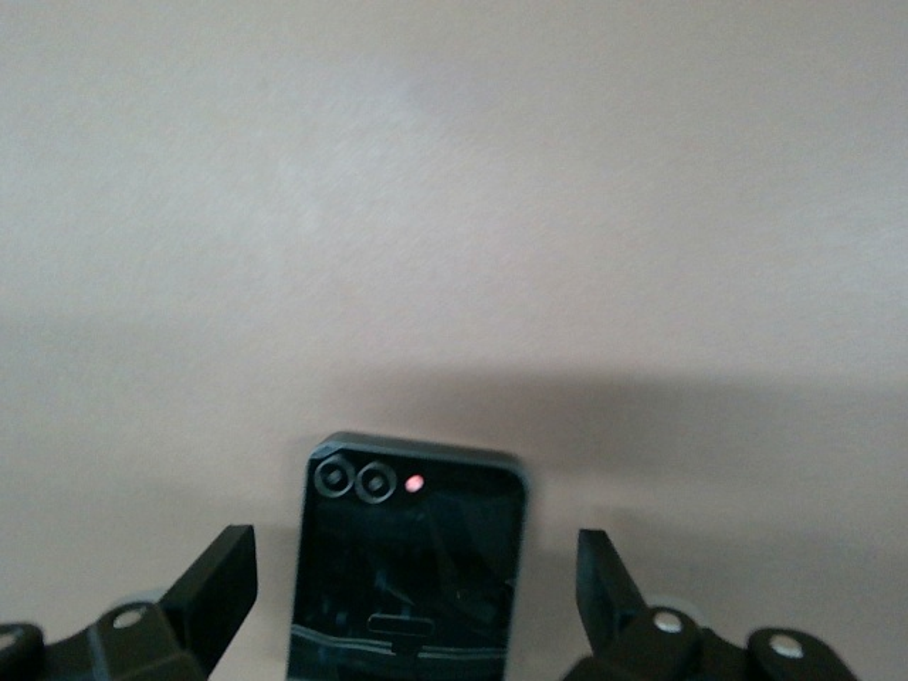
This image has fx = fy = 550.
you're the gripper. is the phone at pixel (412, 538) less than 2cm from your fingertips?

yes

